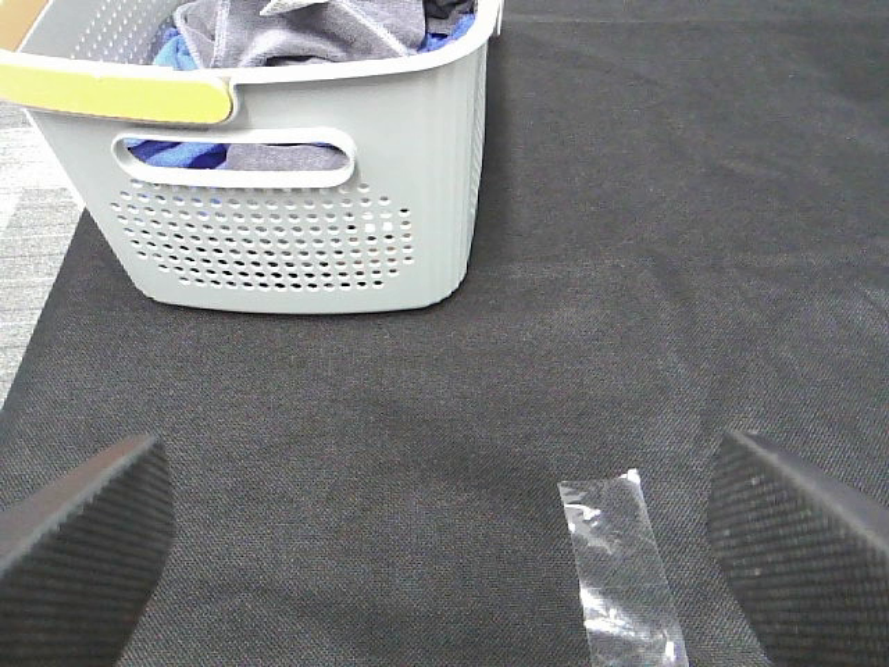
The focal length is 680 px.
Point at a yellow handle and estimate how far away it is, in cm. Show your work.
Location: (120, 91)
Edges: (114, 118), (119, 64)
Size in the image = √((119 - 114)² + (118 - 64)²) = 54 px
Real size ≈ 2.5 cm
Distance from the camera = focal length × real size / size in the image = 680 × 2.5 / 54 = 31.5 cm
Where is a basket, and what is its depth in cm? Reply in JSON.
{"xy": [291, 209], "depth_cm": 37.0}
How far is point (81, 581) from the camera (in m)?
0.092
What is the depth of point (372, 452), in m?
0.392
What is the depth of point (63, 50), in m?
0.409
